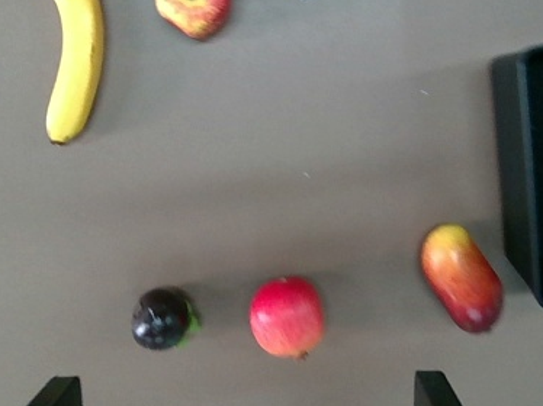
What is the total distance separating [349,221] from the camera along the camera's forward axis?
0.597 meters

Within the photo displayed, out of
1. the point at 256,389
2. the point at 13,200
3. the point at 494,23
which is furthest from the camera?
the point at 256,389

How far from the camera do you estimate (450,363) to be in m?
0.638

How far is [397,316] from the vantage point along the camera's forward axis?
0.624 metres

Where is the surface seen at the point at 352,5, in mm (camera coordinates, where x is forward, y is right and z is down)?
(540, 79, -194)

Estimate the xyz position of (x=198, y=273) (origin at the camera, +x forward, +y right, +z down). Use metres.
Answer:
(0.614, -0.079, 0.075)

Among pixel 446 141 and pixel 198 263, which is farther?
pixel 198 263

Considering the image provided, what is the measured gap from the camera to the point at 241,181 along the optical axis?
1.928 ft

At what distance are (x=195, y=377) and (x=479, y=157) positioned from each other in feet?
1.296

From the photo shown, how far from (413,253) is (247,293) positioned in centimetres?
18.4

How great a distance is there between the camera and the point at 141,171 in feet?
1.927

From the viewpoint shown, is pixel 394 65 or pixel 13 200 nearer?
pixel 394 65

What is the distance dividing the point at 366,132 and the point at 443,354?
0.269m

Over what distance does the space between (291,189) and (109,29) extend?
24.2 cm

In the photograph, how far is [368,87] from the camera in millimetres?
561

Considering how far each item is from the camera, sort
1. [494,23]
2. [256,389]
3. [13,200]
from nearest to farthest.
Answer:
[494,23]
[13,200]
[256,389]

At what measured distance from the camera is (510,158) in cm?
54.4

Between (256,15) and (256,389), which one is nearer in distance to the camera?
(256,15)

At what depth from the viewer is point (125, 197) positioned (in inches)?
23.40

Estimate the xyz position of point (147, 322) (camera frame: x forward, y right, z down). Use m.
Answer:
(0.572, -0.124, 0.119)

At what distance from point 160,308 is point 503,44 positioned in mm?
435

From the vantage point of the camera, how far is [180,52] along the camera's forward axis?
1.825 ft

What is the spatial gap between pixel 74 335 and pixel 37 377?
7.0cm
